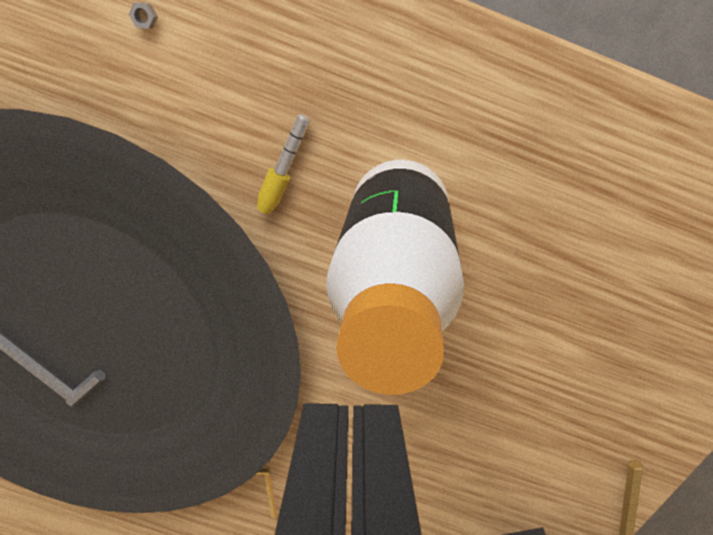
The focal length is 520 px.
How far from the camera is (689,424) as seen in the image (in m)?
0.29

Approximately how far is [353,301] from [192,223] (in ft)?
0.44

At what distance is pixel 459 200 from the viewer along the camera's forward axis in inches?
9.92

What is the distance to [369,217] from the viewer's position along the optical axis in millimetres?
182

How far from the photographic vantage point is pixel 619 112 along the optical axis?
0.748 feet

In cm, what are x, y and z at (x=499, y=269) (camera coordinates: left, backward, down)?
(-7.2, -26.6, 0.1)

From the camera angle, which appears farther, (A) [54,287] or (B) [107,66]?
(A) [54,287]

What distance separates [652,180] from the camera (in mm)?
239

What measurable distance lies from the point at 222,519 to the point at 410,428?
0.524ft

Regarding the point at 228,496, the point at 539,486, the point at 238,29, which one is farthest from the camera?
the point at 228,496

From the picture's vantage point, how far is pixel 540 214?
0.824ft

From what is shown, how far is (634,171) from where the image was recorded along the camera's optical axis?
9.37 inches

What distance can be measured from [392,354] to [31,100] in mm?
222

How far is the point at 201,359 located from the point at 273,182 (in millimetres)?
121

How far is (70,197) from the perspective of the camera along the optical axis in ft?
0.87

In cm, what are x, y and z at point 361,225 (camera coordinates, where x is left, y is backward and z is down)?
(-0.2, -17.9, -1.4)

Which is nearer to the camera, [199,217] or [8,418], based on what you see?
[199,217]
